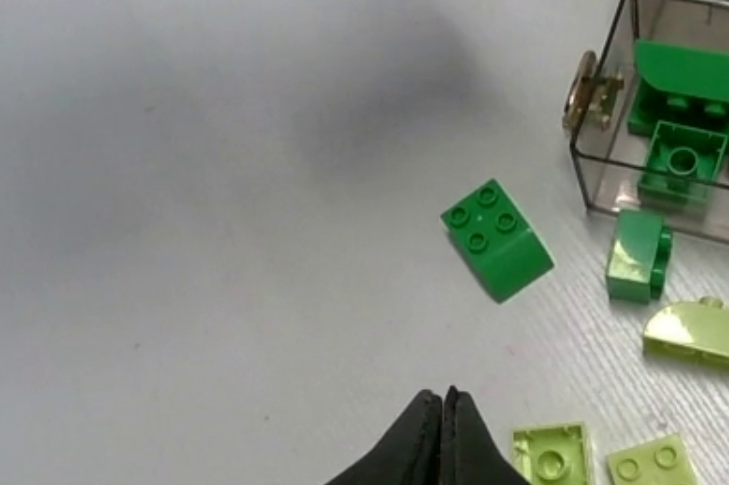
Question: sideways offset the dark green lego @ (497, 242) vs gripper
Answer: The left-right offset of the dark green lego @ (497, 242) with respect to the end effector is 1.6 centimeters right.

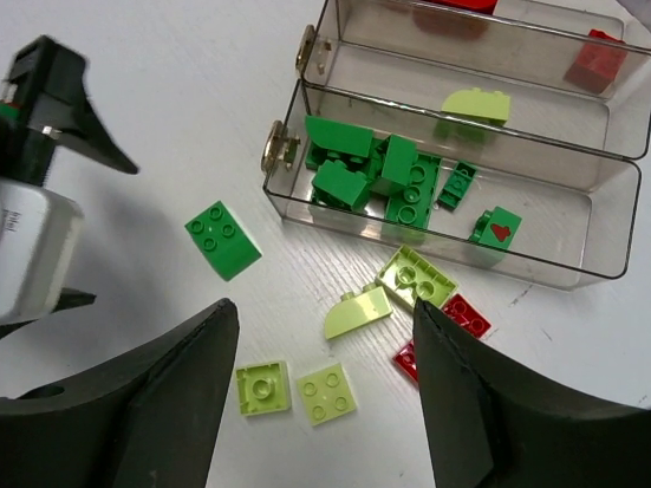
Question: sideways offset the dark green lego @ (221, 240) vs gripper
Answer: The left-right offset of the dark green lego @ (221, 240) with respect to the end effector is 8.2 centimeters left.

